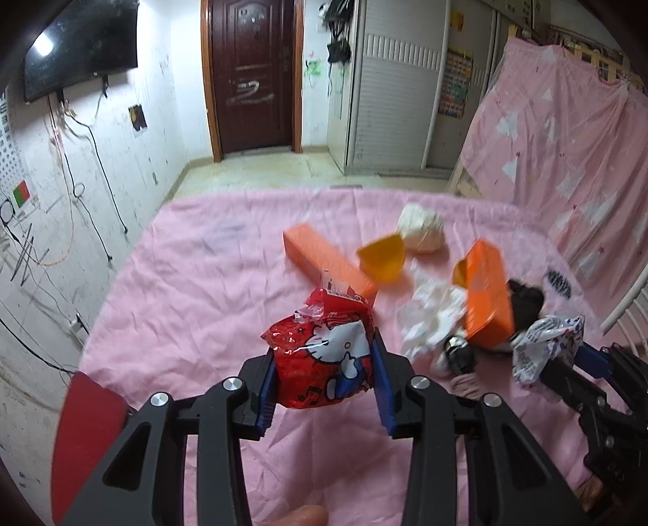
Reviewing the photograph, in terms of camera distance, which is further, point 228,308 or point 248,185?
point 248,185

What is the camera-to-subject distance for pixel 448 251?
0.237 m

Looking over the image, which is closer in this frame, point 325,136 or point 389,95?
point 389,95

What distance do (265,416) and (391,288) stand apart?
155mm

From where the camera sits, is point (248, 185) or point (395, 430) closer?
point (395, 430)

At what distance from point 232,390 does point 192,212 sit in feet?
0.829

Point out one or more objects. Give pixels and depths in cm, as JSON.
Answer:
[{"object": "pink bedspread", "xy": [195, 283], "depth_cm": 19.3}, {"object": "red cartoon wrapper", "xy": [324, 348], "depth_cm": 9.8}]

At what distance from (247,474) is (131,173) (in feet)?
5.479

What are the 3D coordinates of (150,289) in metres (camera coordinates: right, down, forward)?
(-0.159, 0.012, 0.185)

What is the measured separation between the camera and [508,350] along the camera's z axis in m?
0.146

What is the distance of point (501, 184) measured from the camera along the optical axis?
115.3 cm

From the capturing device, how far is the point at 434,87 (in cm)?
145.5

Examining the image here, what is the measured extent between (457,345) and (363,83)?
6.385 feet

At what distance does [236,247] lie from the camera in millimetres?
225

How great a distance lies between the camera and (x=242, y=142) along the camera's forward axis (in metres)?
2.178

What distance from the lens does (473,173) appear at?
4.496 feet

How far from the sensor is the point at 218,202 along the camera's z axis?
0.269 meters

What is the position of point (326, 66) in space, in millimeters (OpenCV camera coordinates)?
(12, -1913, 1683)
